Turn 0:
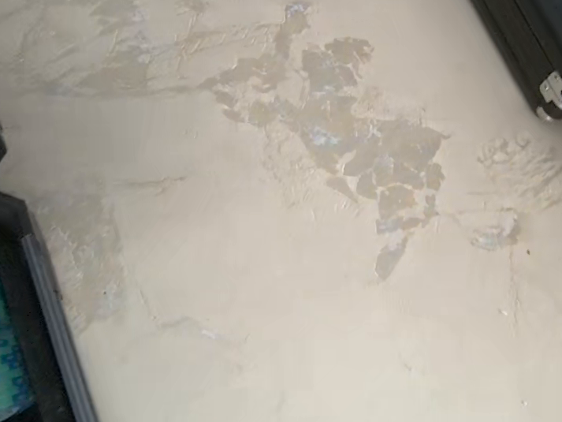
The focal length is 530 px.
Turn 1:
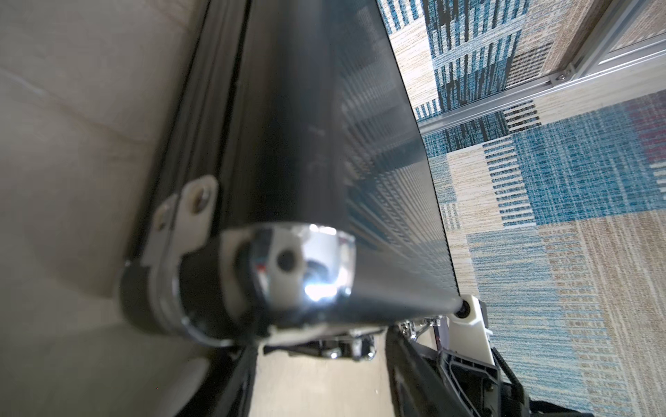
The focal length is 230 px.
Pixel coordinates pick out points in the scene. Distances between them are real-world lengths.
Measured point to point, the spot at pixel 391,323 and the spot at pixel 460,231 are 63.4 cm apart.
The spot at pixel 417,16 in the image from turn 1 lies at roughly 35.0 cm from the camera.
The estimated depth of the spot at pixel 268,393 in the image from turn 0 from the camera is 30.2 cm.
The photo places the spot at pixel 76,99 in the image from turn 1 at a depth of 6.6 cm.
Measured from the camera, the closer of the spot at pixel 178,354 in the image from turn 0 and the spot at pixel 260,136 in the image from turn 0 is the spot at pixel 178,354 in the image from turn 0.
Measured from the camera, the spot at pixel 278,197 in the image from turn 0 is 34.0 cm away.
